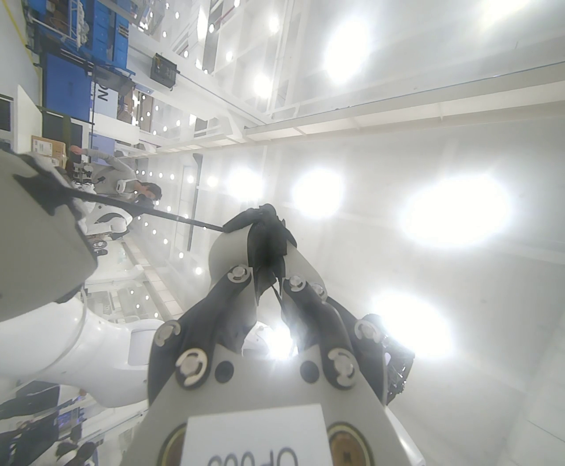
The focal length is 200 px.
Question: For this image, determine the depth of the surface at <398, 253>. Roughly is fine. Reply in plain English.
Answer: From the viewpoint of this photo, the surface at <398, 253> is 161 inches away.

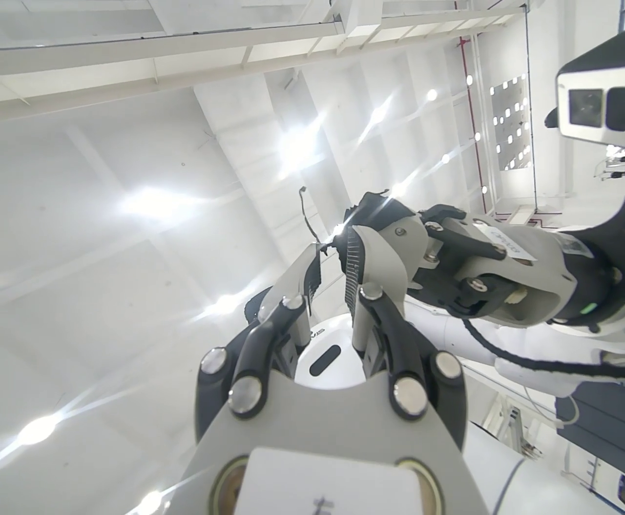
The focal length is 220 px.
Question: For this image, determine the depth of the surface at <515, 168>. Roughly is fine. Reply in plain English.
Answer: From the viewpoint of this photo, the surface at <515, 168> is 210 inches away.

